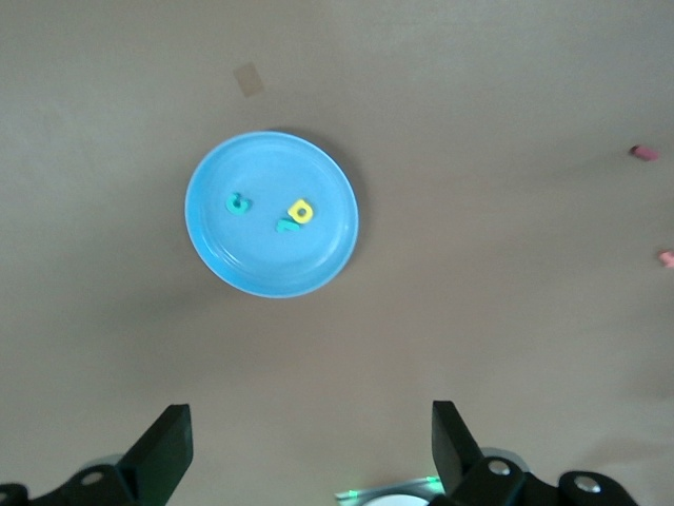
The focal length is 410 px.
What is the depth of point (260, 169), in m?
0.462
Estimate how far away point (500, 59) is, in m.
0.424
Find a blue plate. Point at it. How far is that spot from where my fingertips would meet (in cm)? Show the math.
Where the fingertips would meet: pixel (314, 412), depth ≈ 16.4 cm
Blue plate: pixel (216, 258), depth ≈ 49.5 cm
Forward = object depth − fingertip depth = 49.5 − 16.4 = 33.1 cm
Right of the fingertips ≈ -14.0 cm
Down from the fingertips ≈ -6.1 cm
Distance = √(forward² + right² + down²) = √(33.1² + (-14.0)² + (-6.1)²) = 36.5 cm
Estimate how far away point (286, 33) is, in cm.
41.4
